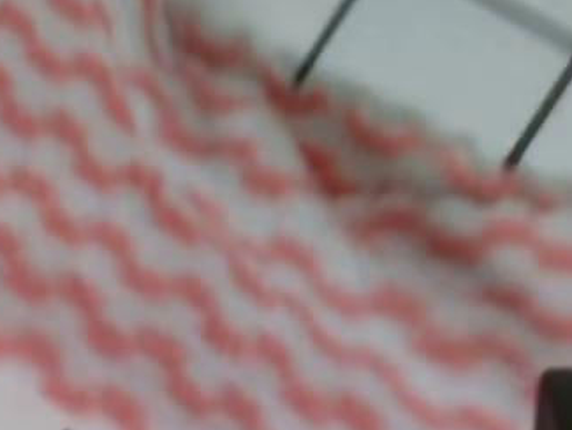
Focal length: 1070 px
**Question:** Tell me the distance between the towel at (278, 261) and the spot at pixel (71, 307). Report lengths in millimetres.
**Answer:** 46 mm

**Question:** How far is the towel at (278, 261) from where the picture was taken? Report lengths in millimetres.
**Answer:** 218 mm

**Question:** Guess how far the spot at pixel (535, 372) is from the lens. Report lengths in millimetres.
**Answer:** 205 mm

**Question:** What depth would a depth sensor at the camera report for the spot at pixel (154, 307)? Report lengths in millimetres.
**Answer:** 223 mm

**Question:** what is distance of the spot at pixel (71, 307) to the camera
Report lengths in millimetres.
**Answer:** 227 mm

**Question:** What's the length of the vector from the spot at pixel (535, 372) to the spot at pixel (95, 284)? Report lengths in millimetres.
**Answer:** 91 mm

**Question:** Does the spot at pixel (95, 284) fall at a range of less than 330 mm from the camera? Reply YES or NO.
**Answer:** YES

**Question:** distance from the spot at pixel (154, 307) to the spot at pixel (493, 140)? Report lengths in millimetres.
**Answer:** 77 mm

